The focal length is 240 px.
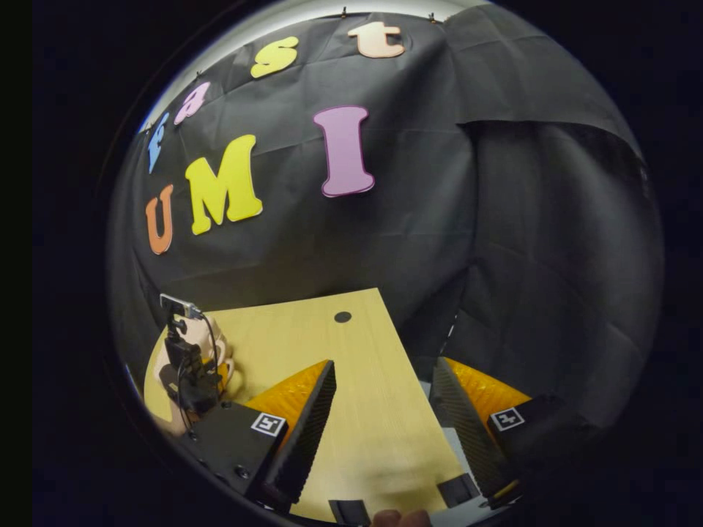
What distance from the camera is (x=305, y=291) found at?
0.861 meters

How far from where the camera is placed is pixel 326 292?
0.871 m

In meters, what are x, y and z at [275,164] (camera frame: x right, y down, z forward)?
(-0.245, -0.359, 0.679)

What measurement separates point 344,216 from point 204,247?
1.706 feet

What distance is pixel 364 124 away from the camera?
0.647m

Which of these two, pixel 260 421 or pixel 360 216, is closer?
pixel 260 421

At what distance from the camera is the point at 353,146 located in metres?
0.670

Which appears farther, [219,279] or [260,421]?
[219,279]

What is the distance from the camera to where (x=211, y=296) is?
2.712 feet

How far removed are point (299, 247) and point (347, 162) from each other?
343 mm

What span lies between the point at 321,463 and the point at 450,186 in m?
0.937

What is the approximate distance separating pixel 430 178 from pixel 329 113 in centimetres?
41.6

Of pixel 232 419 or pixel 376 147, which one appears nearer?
pixel 232 419

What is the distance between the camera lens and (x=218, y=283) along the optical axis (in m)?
0.810

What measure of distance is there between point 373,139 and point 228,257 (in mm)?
653

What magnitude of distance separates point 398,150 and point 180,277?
944 mm

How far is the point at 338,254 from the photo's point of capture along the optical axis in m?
0.815

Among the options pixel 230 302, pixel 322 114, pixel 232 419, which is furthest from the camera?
pixel 230 302

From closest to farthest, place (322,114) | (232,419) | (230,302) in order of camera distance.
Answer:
1. (232,419)
2. (322,114)
3. (230,302)

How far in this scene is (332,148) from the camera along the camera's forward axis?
0.670 meters

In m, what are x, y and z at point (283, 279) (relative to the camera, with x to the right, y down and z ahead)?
(-0.244, 0.058, 0.831)

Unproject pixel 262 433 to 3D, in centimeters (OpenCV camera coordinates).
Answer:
(-3.5, 6.8, 6.1)

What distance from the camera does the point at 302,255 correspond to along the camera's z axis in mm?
804
